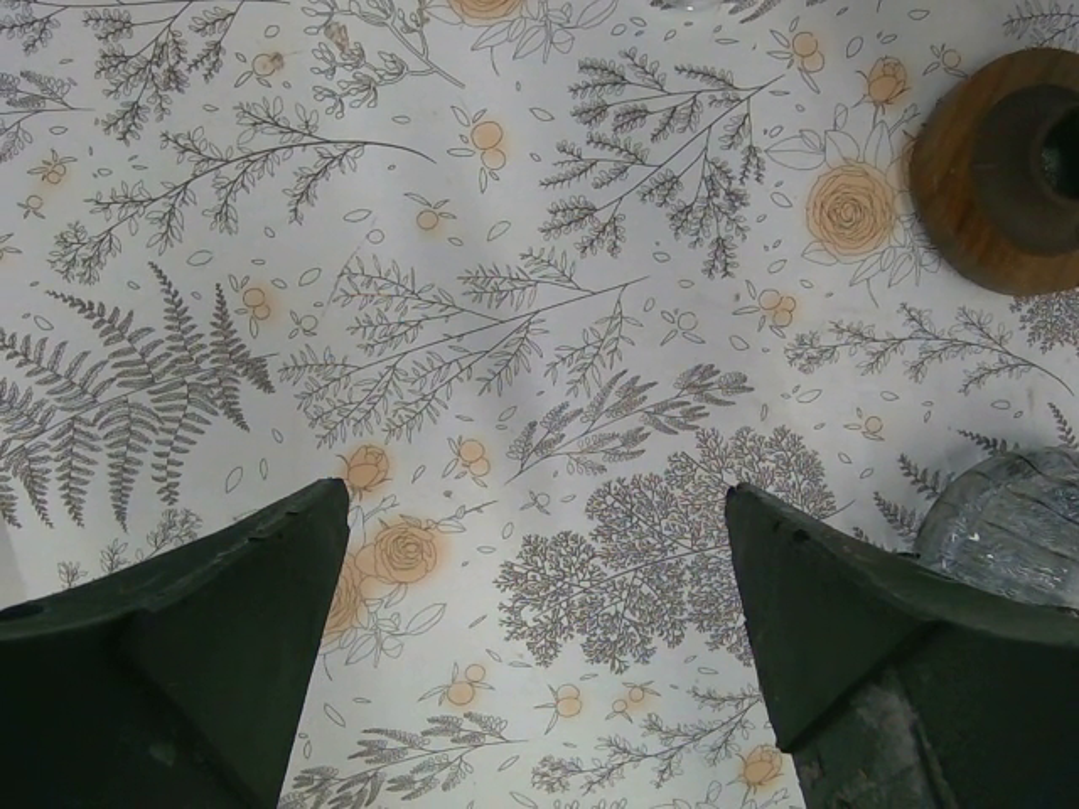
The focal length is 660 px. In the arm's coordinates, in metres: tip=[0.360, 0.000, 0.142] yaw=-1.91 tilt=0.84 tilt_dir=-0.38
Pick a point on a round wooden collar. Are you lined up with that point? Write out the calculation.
Round wooden collar: at (995, 164)
Going straight down, the gripper lands at: (523, 446)
Gap right in the image ≈ 0.189 m
Gap up in the image ≈ 0.117 m
Image right, in the arm's axes = (cos(yaw), sin(yaw)) = (cos(-1.91), sin(-1.91)) = (-0.333, -0.943)
Image up, in the arm's axes = (-sin(yaw), cos(yaw)) = (0.943, -0.333)
Move = gap right · image right + gap up · image up = 0.189 · (-0.333, -0.943) + 0.117 · (0.943, -0.333) = (0.047, -0.217) m
New position = tip + move = (0.360, 0.000) + (0.047, -0.217) = (0.407, -0.217) m
Length of the move = √(0.047² + (-0.217)²) = 0.222 m
Lined up (within 0.02 m)? 0.222 ≥ 0.02, so no
